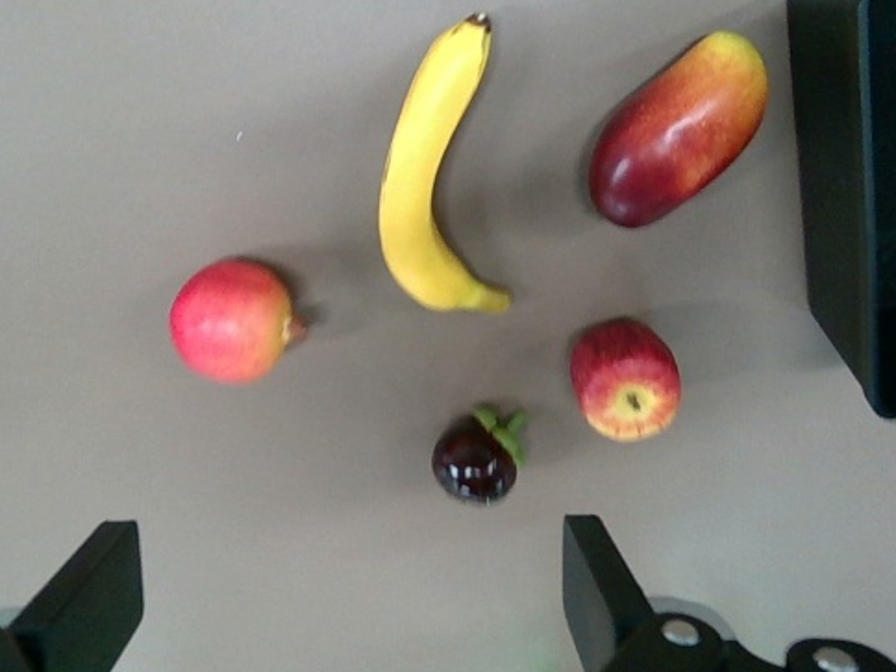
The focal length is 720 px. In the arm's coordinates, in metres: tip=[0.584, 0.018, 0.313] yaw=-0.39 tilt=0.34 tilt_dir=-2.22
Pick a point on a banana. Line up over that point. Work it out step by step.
Banana: at (426, 174)
Where the gripper would land: (426, 172)
Gap right in the picture ≈ -0.001 m
Gap up in the picture ≈ -0.001 m
Picture right, in the arm's axes = (cos(yaw), sin(yaw)) = (cos(-0.39), sin(-0.39)) = (0.925, -0.380)
Picture up, in the arm's axes = (-sin(yaw), cos(yaw)) = (0.380, 0.925)
Move = gap right × picture right + gap up × picture up = -0.001 × (0.925, -0.380) + (-0.001) × (0.380, 0.925) = (-0.001, -0.001) m
New position = tip + move = (0.584, 0.018) + (-0.001, -0.001) = (0.583, 0.017) m
Length of the move = √((-0.001)² + (-0.001)²) = 0.001 m
Lined up before the move (within 0.02 m)? 0.001 < 0.02, so yes
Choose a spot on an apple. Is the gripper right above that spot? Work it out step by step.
Apple: at (624, 378)
Where the gripper would land: (426, 172)
Gap right in the picture ≈ 0.122 m
Gap up in the picture ≈ -0.123 m
Picture right, in the arm's axes = (cos(yaw), sin(yaw)) = (cos(-0.39), sin(-0.39)) = (0.925, -0.380)
Picture up, in the arm's axes = (-sin(yaw), cos(yaw)) = (0.380, 0.925)
Move = gap right × picture right + gap up × picture up = 0.122 × (0.925, -0.380) + (-0.123) × (0.380, 0.925) = (0.066, -0.160) m
New position = tip + move = (0.584, 0.018) + (0.066, -0.160) = (0.650, -0.142) m
Length of the move = √(0.066² + (-0.160)²) = 0.173 m
Lined up (within 0.02 m)? 0.173 ≥ 0.02, so no
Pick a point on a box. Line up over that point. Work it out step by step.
Box: at (832, 182)
Where the gripper would land: (426, 172)
Gap right in the picture ≈ 0.221 m
Gap up in the picture ≈ 0.002 m
Picture right, in the arm's axes = (cos(yaw), sin(yaw)) = (cos(-0.39), sin(-0.39)) = (0.925, -0.380)
Picture up, in the arm's axes = (-sin(yaw), cos(yaw)) = (0.380, 0.925)
Move = gap right × picture right + gap up × picture up = 0.221 × (0.925, -0.380) + 0.002 × (0.380, 0.925) = (0.205, -0.082) m
New position = tip + move = (0.584, 0.018) + (0.205, -0.082) = (0.789, -0.064) m
Length of the move = √(0.205² + (-0.082)²) = 0.221 m
Lined up before the move (within 0.02 m)? 0.221 ≥ 0.02, so no
